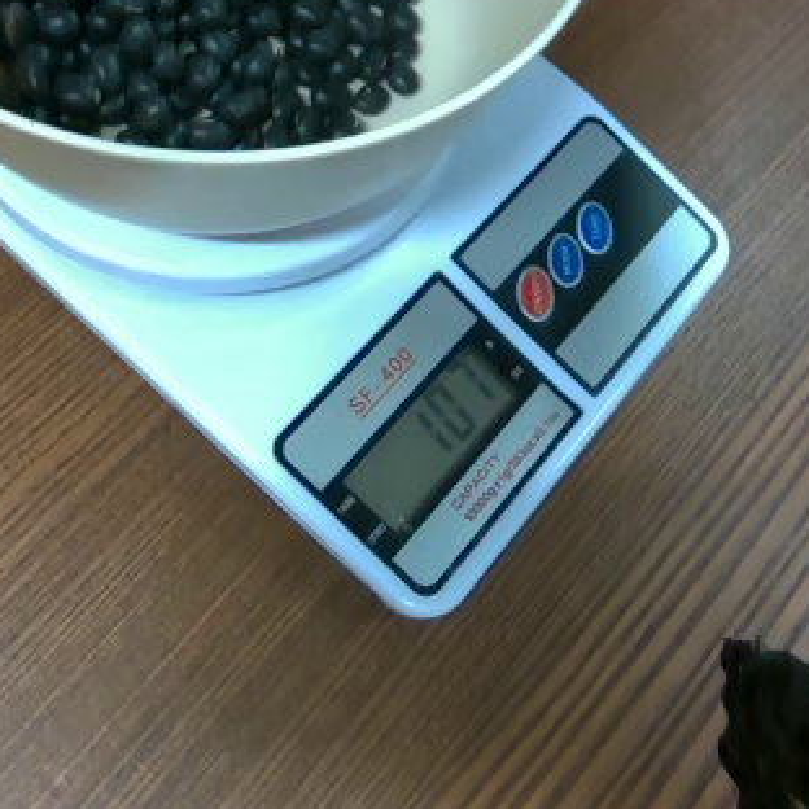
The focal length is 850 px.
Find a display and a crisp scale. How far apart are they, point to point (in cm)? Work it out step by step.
Display: pixel (442, 429), depth ≈ 22.2 cm
Crisp scale: pixel (403, 351), depth ≈ 22.3 cm
Difference across the image ≈ 2.3 cm
Depth difference = 22.3 - 22.2 = 0.1 cm
Straight-line distance = √(difference across the image² + depth difference²) = √(2.3² + 0.1²) = 2.3 cm
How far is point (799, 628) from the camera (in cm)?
24.1
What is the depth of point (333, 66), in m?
0.210
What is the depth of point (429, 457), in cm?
21.9
